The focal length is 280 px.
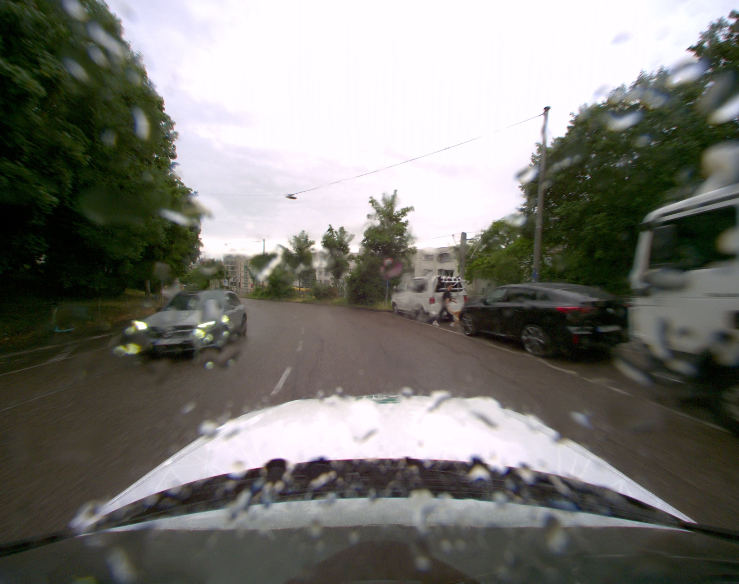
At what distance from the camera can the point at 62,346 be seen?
890cm

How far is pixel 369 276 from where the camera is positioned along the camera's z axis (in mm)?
18728

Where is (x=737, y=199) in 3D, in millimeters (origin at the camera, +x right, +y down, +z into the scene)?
(3448, -854, 2627)

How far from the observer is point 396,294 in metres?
14.7

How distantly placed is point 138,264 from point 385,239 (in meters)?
13.5

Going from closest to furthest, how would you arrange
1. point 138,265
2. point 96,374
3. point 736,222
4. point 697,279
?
point 736,222
point 697,279
point 96,374
point 138,265

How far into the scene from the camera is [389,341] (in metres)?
8.05

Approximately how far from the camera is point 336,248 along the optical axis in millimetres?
24343

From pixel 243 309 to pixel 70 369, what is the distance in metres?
4.59

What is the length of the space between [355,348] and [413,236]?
11998 mm

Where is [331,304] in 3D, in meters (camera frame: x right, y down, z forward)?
(-3.91, 1.28, 24.77)

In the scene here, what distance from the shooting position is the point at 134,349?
8163 mm

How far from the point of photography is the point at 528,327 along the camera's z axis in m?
6.14

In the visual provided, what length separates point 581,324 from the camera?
527cm

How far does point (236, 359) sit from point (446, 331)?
643 centimetres

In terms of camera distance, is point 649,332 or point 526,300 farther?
point 526,300

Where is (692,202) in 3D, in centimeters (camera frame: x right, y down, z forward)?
(346, -94, 301)

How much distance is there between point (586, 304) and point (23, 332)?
16.8 meters

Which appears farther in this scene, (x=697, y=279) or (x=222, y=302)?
(x=222, y=302)

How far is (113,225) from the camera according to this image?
33.1 feet

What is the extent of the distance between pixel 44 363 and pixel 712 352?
12.2 metres

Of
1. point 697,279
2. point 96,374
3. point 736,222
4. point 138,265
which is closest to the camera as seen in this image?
point 736,222

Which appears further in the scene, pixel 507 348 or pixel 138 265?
pixel 138 265
